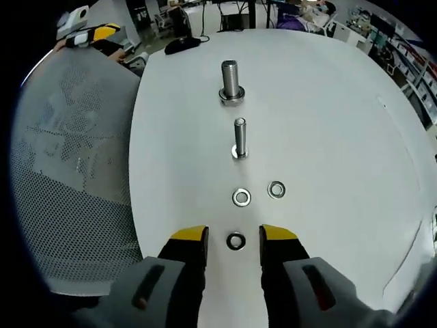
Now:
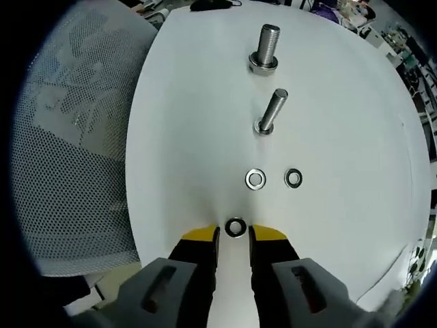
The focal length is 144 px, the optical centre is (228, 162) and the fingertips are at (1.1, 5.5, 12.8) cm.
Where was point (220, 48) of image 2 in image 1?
[195, 88]
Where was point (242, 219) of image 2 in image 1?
[240, 234]
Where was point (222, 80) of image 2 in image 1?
[199, 118]
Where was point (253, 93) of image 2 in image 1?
[227, 123]
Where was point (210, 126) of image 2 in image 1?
[195, 160]
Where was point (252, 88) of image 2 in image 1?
[226, 119]
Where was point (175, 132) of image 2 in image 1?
[167, 171]
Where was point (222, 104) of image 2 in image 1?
[203, 139]
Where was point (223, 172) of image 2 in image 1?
[213, 196]
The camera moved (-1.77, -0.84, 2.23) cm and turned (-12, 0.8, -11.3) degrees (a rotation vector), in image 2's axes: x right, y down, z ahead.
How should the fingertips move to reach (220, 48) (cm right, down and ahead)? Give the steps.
In image 1: (195, 88)
Lens distortion: significant, but it mostly cancels in the depth
Corrected for the turn = (195, 88) rotated by (12, -0.8, 11.3) degrees = (208, 38)
Shift in x = 208 - 220 = -12 px
Pixels from centre = 208 - 228 = -20 px
Depth = (focal length * move right - pixels from centre * move ahead) / shift = (144 * (-1.77) - (-20) * 2.23) / (-12) = (-254.88 - (-44.6)) / (-12) = -210.28 / (-12) = 17.5 cm
Right of the camera: about -1.2 cm
Down from the camera: about -18.2 cm
From the fingertips = (right, down, depth) - fingertips = (-1.2, -18.2, 17.5) - (1.1, 5.5, 12.8) = (-2.3, -23.7, 4.7) cm
Would closing now pinch that exact spot? no
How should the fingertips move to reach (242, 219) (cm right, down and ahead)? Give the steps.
In image 1: (240, 234)
Lens distortion: too large to triangulate
Depth by eye: about 12.6 cm
Right of the camera: about 1.3 cm
Down from the camera: about 5.3 cm
From the fingertips = (right, down, depth) - fingertips = (1.3, 5.3, 12.6) - (1.1, 5.5, 12.8) = (0.2, -0.2, -0.2) cm
Would closing now pinch that exact spot? yes
